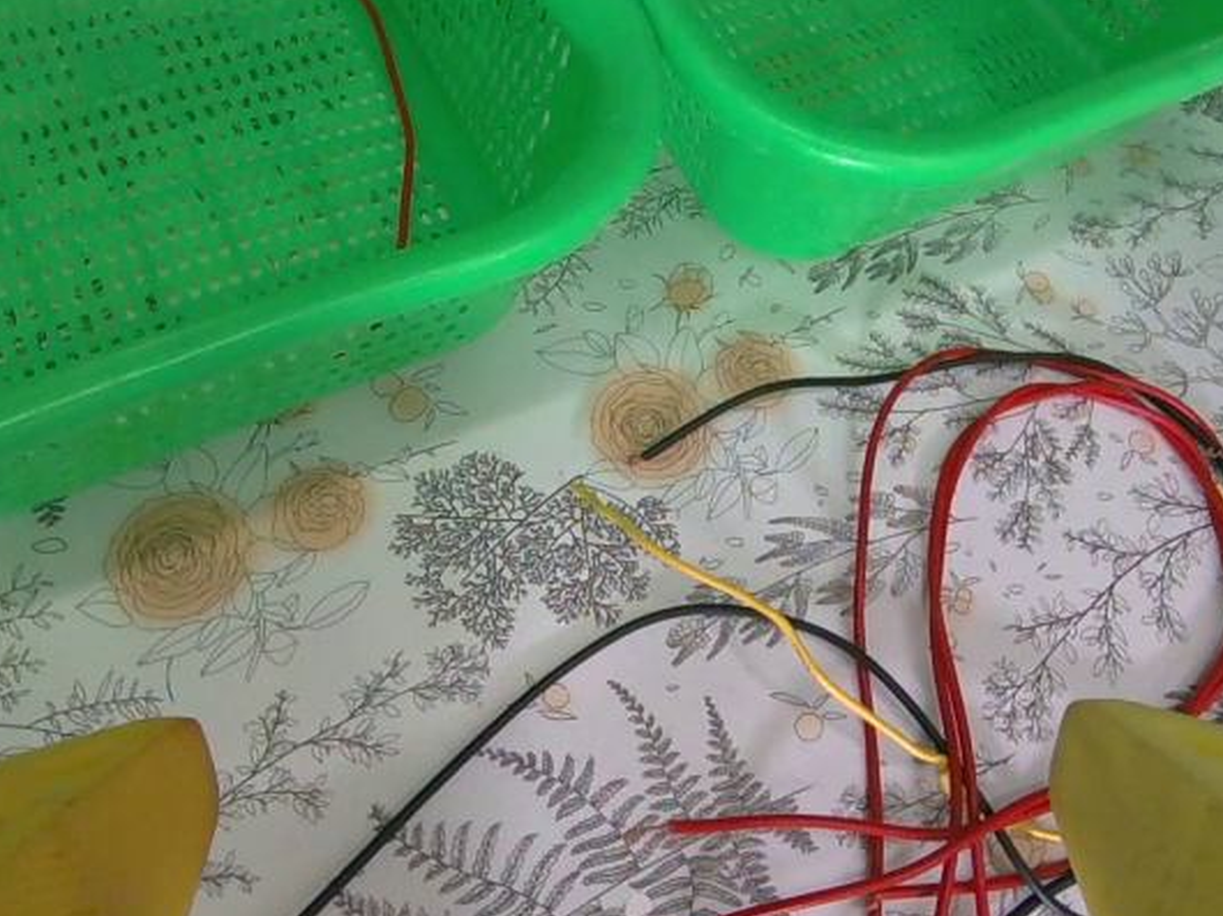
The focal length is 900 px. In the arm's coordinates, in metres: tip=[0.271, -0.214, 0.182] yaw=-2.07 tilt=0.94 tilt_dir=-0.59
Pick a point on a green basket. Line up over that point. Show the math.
Green basket: pixel (137, 134)
Going straight down, the gripper lands at: (550, 839)
Error right in the picture ≈ -0.153 m
Error up in the picture ≈ 0.224 m
Picture right, in the arm's axes = (cos(yaw), sin(yaw)) = (cos(-2.07), sin(-2.07)) = (-0.479, -0.878)
Picture up, in the arm's axes = (-sin(yaw), cos(yaw)) = (0.878, -0.479)
Move = error right × picture right + error up × picture up = -0.153 × (-0.479, -0.878) + 0.224 × (0.878, -0.479) = (0.270, 0.027) m
New position = tip + move = (0.271, -0.214) + (0.270, 0.027) = (0.541, -0.187) m
Distance to move = √(0.270² + 0.027²) = 0.271 m
Lined up to begin with (within 0.02 m)? 0.271 ≥ 0.02, so no
